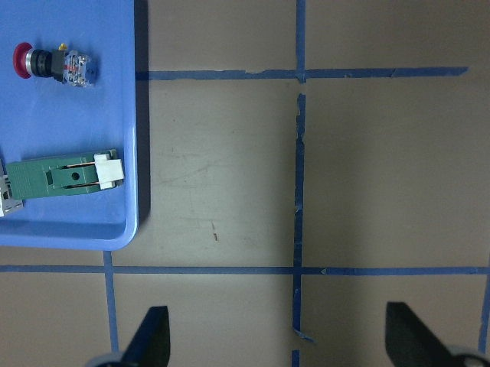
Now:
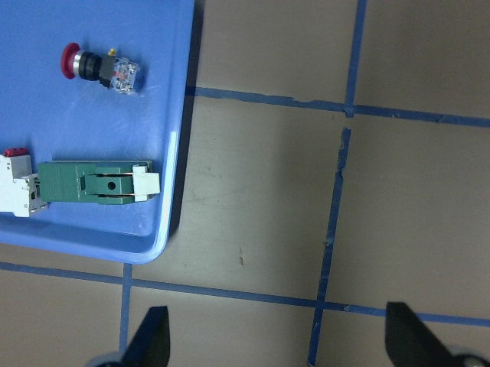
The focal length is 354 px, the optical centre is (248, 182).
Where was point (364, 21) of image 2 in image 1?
out of view
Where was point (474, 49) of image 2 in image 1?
out of view
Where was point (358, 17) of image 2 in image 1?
out of view
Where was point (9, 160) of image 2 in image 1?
out of view
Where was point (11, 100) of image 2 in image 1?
out of view
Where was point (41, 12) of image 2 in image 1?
out of view
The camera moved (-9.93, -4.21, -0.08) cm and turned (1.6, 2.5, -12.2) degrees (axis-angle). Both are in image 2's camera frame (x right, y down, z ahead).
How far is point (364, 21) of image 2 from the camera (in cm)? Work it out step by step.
Match in image 1: out of view, so can't triangulate
Depth ≈ 38.2 cm
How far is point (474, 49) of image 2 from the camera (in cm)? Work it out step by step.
Match in image 1: out of view, so can't triangulate
Depth ≈ 38.5 cm
